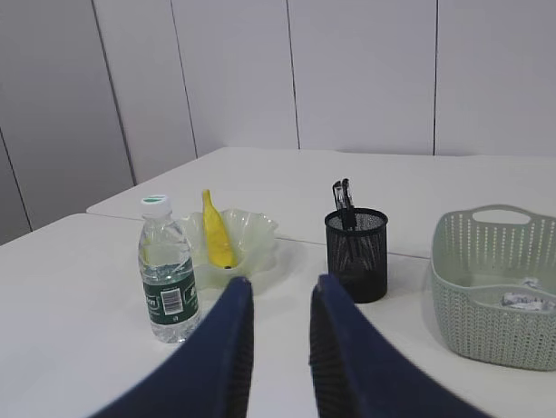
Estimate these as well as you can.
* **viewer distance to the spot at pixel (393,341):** 51.3 cm.
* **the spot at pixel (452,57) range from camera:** 110.3 cm.
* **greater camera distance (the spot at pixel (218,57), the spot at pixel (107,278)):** The spot at pixel (218,57).
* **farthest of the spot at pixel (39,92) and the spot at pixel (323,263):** The spot at pixel (39,92).
